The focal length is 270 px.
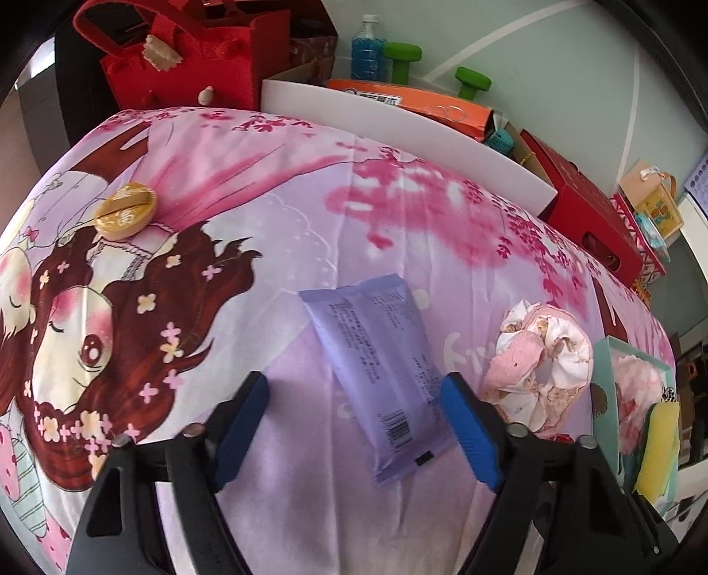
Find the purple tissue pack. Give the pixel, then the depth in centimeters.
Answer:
(380, 380), 11.3 centimeters

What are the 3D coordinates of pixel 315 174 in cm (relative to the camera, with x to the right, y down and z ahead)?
(-3.0, -10.4, 19.9)

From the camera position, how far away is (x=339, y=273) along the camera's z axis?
0.511 feet

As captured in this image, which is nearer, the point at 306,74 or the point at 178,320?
the point at 178,320

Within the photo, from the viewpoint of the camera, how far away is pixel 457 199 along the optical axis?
9.07 inches

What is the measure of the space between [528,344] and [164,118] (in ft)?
1.308

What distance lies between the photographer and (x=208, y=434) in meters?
0.066

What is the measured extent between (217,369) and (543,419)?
158 millimetres

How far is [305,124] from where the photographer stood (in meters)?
0.244

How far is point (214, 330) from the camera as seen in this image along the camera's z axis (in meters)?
0.122

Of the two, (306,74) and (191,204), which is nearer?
(191,204)

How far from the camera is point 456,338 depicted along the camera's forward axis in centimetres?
15.6

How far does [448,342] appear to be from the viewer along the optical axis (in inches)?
6.01

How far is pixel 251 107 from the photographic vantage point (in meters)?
0.255

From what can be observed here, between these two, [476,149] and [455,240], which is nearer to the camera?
[455,240]

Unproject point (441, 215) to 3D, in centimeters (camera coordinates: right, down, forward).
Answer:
(7.3, -7.4, 20.9)

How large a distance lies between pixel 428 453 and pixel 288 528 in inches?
2.94

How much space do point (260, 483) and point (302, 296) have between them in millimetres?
94
